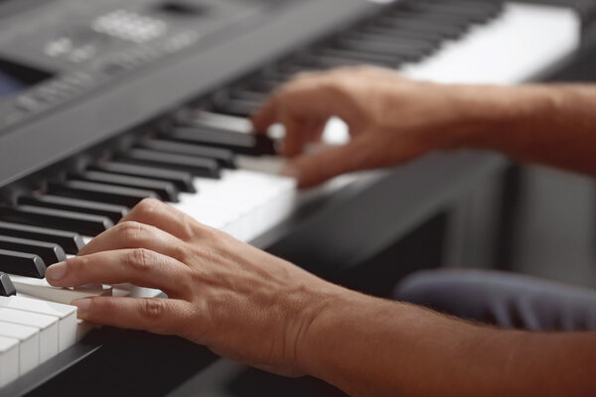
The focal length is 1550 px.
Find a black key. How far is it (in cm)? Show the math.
Location: (100, 193)
Edges: (48, 187), (157, 198)
Apparent span = √((157 - 48)² + (198 - 187)²) = 110 px
Actual span ≈ 7.8 cm
Distance = focal length × actual span / apparent span = 1550 × 7.8 / 110 = 109.9 cm
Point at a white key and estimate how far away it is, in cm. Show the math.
Location: (55, 291)
Edges: (13, 283), (110, 294)
Apparent span = √((110 - 13)² + (294 - 283)²) = 98 px
Actual span ≈ 6.0 cm
Distance = focal length × actual span / apparent span = 1550 × 6.0 / 98 = 94.9 cm
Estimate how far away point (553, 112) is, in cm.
130.4
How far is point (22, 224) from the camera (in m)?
1.047
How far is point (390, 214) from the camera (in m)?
1.292
